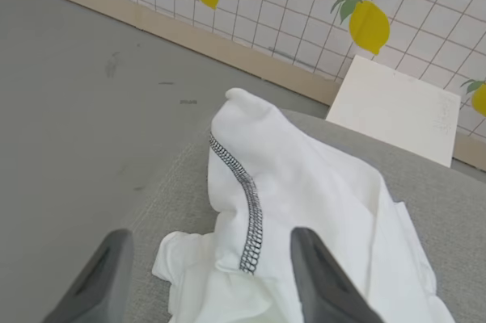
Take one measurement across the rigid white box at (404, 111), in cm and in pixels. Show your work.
Physical size ≈ 21.7 cm
Endpoints: (341, 87), (456, 131)
Size in pixels = sqrt((456 - 341)^2 + (131 - 87)^2) = 123 px
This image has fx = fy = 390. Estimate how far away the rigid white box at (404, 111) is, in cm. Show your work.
Depth = focal length * physical size / size in pixels = 390 * 21.7 / 123 = 68.8 cm
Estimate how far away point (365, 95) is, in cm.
71.7
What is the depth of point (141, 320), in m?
0.257
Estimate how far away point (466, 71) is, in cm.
70.3
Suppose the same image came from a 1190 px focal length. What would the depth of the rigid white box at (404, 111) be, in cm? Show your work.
Depth = focal length * physical size / size in pixels = 1190 * 21.7 / 123 = 209.9 cm
